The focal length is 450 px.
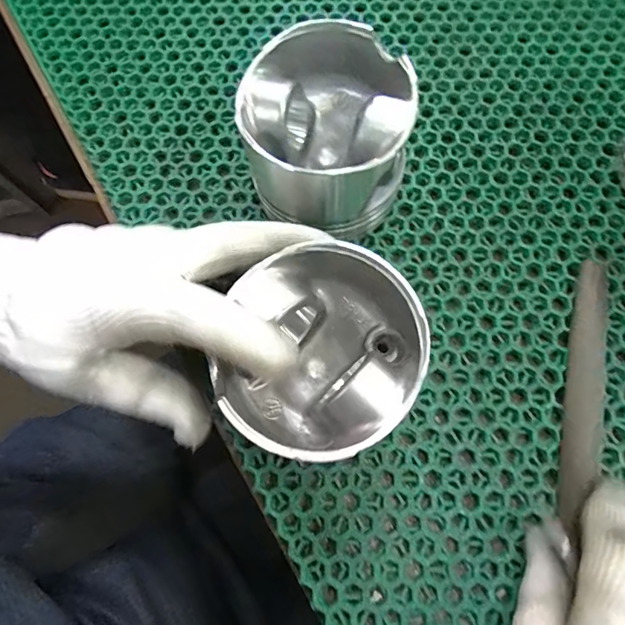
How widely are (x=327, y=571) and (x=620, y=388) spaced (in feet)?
0.59

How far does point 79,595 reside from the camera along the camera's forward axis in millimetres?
255

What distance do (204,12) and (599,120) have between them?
283mm

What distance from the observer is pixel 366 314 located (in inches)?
8.49

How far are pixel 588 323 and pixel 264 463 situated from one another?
19.4 centimetres

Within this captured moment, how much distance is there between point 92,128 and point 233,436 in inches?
8.68

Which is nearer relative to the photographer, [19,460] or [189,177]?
[189,177]

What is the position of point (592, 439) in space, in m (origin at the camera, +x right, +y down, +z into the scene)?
(0.143, 0.065, 0.229)

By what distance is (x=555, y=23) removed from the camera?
1.036 feet

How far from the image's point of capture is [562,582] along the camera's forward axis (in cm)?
19.3

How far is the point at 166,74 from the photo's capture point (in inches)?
12.13

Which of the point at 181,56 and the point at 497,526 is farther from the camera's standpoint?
the point at 181,56

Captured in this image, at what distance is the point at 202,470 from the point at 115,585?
5.54 inches

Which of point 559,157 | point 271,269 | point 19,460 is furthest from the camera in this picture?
point 19,460

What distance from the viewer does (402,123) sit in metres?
0.21

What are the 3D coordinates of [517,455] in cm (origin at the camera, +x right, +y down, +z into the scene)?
(10.7, 7.5, 23.3)

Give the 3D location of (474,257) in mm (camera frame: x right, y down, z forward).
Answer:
(96, -32, 264)

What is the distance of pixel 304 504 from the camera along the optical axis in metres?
0.23

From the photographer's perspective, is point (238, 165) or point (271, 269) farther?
point (238, 165)

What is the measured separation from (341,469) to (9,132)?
87.3cm

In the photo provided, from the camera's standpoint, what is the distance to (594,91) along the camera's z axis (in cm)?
29.8

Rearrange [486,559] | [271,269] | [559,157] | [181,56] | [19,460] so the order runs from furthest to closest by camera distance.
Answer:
1. [19,460]
2. [181,56]
3. [559,157]
4. [486,559]
5. [271,269]

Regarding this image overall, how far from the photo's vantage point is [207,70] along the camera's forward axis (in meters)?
0.31
